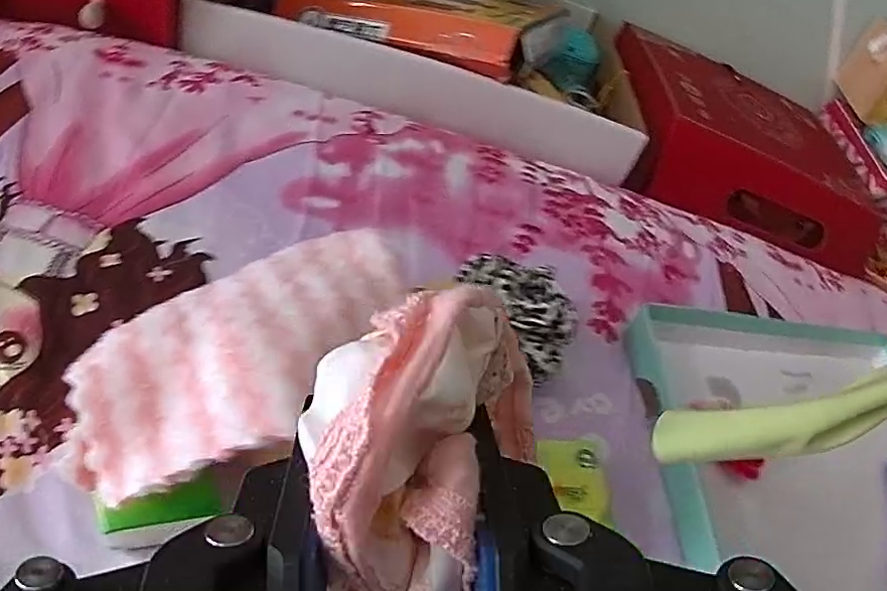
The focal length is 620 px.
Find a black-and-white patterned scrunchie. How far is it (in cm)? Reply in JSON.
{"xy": [531, 304], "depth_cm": 30.2}
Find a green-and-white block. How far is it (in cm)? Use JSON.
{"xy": [157, 505], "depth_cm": 20.2}
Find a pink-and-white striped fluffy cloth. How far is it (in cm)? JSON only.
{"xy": [229, 358], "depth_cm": 20.7}
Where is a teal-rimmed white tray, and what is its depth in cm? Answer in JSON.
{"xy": [741, 323], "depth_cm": 36.7}
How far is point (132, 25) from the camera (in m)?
0.475
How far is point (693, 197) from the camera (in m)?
0.556
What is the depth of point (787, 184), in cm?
54.5
